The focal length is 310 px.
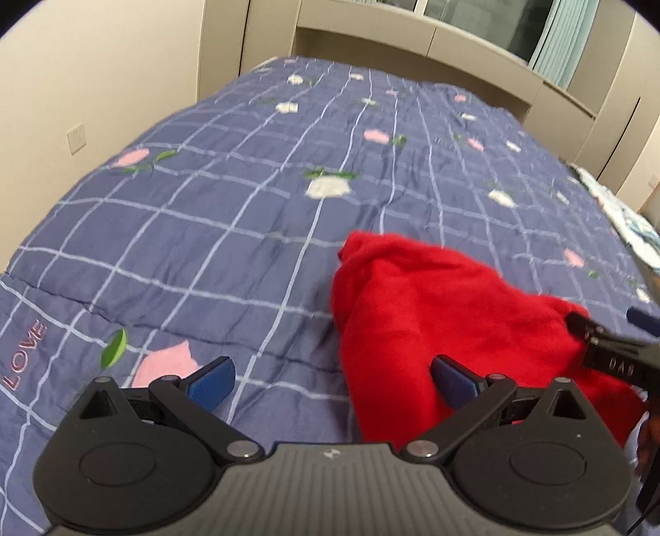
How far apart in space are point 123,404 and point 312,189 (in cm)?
26.2

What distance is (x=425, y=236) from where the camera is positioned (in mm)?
281

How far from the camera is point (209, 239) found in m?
0.222

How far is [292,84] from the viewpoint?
56.7 centimetres

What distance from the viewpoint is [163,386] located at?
0.084 m

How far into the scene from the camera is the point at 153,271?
19.1 centimetres

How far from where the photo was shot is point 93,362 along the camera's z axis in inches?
5.55

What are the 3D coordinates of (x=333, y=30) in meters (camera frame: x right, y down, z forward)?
(-0.002, -1.275, 1.128)

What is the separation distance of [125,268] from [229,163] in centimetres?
16.8

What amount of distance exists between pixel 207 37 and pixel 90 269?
1.738 metres

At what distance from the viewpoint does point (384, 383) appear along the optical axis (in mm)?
132

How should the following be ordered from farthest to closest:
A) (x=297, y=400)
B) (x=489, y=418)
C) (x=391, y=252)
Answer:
1. (x=391, y=252)
2. (x=297, y=400)
3. (x=489, y=418)

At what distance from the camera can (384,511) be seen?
0.140 ft

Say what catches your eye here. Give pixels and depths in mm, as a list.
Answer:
- red pants [446,313]: 175 mm
- blue checked quilt [231,231]: 233 mm

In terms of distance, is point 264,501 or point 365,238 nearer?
point 264,501

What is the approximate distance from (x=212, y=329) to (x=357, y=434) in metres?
0.105

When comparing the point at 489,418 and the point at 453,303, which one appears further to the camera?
the point at 453,303

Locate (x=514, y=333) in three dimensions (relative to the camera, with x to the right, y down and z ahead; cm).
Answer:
(11.9, 3.1, 17.5)
